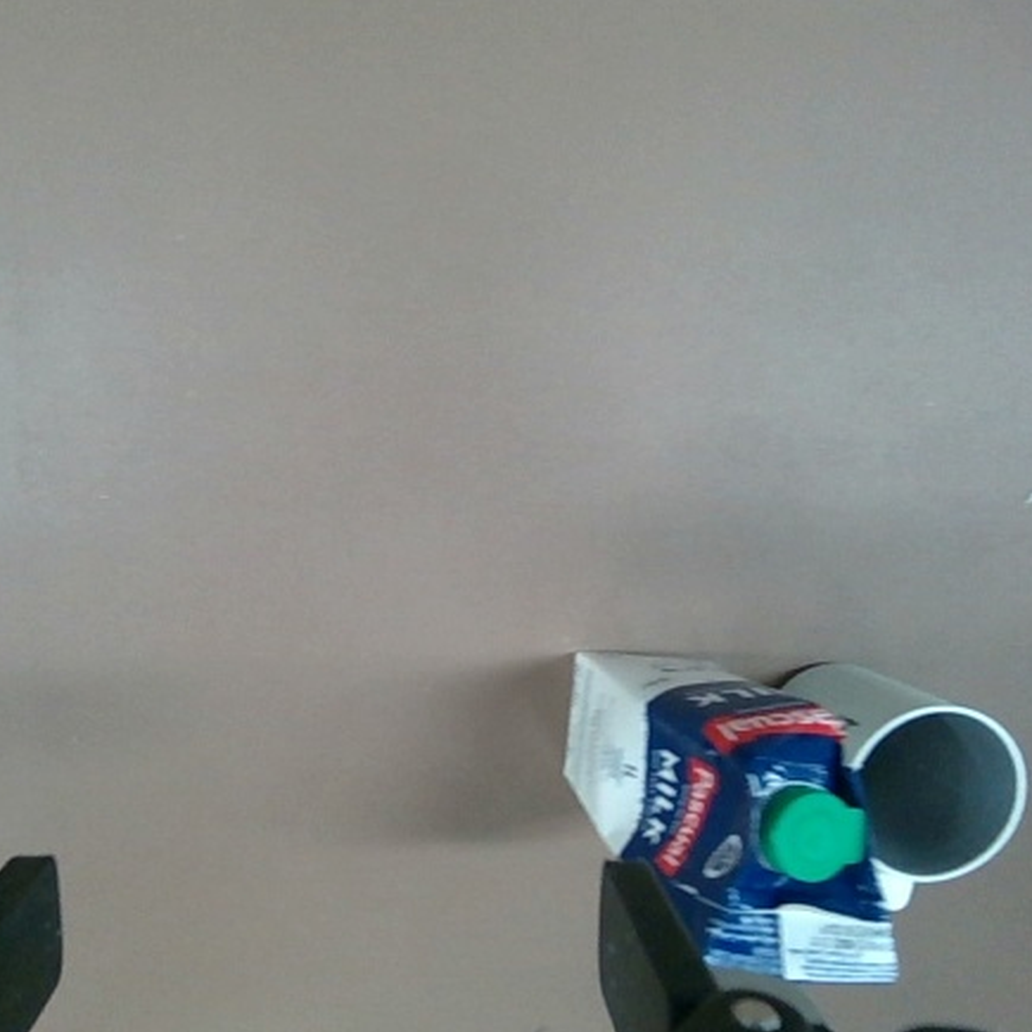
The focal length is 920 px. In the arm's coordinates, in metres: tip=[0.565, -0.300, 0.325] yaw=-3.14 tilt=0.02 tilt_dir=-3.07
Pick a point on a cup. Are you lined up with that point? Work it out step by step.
Cup: pixel (940, 769)
Where the gripper would land: (358, 629)
Offset right in the picture ≈ 0.292 m
Offset up in the picture ≈ -0.070 m
Picture right, in the arm's axes = (cos(yaw), sin(yaw)) = (cos(-3.14), sin(-3.14)) = (-1.000, -0.002)
Picture up, in the arm's axes = (-sin(yaw), cos(yaw)) = (0.002, -1.000)
Move = offset right × picture right + offset up × picture up = 0.292 × (-1.000, -0.002) + (-0.070) × (0.002, -1.000) = (-0.292, 0.069) m
Goal = tip + move = (0.565, -0.300) + (-0.292, 0.069) = (0.273, -0.231) m
Distance to move = √((-0.292)² + 0.069²) = 0.300 m
Lined up (within 0.02 m)? 0.300 ≥ 0.02, so no
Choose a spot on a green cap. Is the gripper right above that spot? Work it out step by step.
Green cap: pixel (810, 829)
Where the gripper would land: (358, 629)
Offset right in the picture ≈ 0.153 m
Offset up in the picture ≈ -0.040 m
Picture right, in the arm's axes = (cos(yaw), sin(yaw)) = (cos(-3.14), sin(-3.14)) = (-1.000, -0.002)
Picture up, in the arm's axes = (-sin(yaw), cos(yaw)) = (0.002, -1.000)
Move = offset right × picture right + offset up × picture up = 0.153 × (-1.000, -0.002) + (-0.040) × (0.002, -1.000) = (-0.153, 0.040) m
Goal = tip + move = (0.565, -0.300) + (-0.153, 0.040) = (0.412, -0.260) m
Distance to move = √((-0.153)² + 0.040²) = 0.158 m
Lined up (within 0.02 m)? 0.158 ≥ 0.02, so no
